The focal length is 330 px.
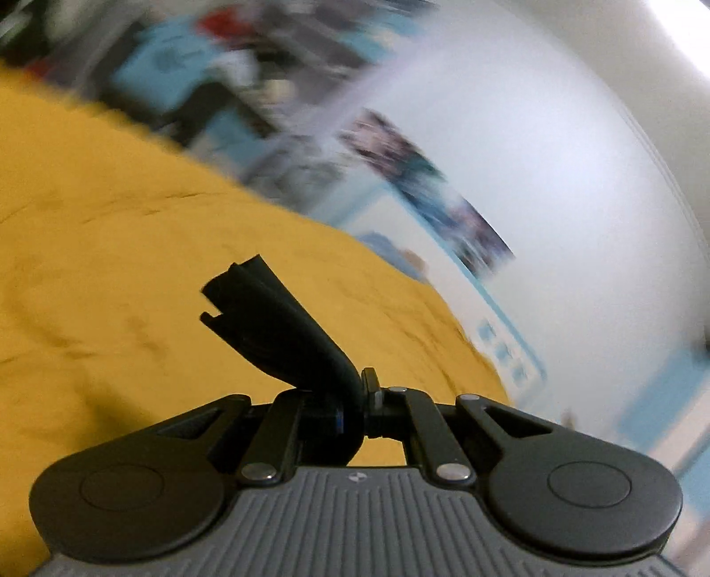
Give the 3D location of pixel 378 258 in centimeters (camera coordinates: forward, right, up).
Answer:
(129.7, 8.8, 15.7)

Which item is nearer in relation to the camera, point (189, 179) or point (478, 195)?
point (189, 179)

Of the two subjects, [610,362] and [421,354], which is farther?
[610,362]

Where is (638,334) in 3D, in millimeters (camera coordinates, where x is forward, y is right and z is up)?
(1666, 1935, -243)

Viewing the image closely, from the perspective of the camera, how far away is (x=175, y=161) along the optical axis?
44.7cm

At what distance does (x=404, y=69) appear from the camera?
5.880ft

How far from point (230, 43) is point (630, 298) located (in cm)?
321.1

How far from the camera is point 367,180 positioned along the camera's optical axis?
1.921 m

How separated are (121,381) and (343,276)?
77.7cm

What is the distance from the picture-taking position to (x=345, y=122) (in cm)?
191.6

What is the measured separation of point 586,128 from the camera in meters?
1.601

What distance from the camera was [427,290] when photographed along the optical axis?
151.0 cm

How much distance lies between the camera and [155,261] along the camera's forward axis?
12.15 inches

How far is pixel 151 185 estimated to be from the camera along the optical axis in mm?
374

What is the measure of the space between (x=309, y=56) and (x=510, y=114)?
1.335 m

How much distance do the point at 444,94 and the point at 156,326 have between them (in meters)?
2.151

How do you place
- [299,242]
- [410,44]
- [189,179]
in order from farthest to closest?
1. [410,44]
2. [299,242]
3. [189,179]

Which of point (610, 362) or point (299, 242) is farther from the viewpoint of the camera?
point (610, 362)

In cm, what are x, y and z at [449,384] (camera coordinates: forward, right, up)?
(120.3, 35.4, -32.2)

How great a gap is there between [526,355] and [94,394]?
2.037m

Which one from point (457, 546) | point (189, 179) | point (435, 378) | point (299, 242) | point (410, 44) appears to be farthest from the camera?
point (410, 44)

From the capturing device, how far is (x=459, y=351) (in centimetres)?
140.7

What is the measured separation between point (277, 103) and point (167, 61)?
677 mm
